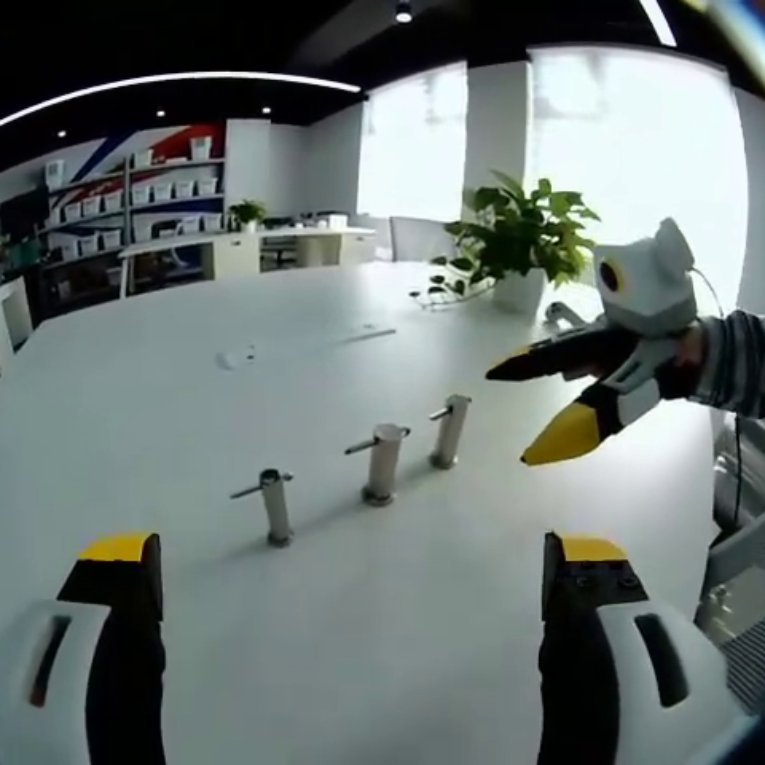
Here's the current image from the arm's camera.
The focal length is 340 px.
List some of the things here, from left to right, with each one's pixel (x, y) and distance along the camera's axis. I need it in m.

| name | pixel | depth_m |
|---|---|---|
| white storage bin | [88, 244] | 3.510 |
| white storage bin | [139, 193] | 3.620 |
| white storage bin | [184, 188] | 3.939 |
| white storage bin | [188, 225] | 4.246 |
| white storage bin | [201, 149] | 3.793 |
| white desk | [228, 254] | 2.619 |
| green potted plant | [249, 212] | 2.893 |
| green potted plant | [515, 241] | 0.653 |

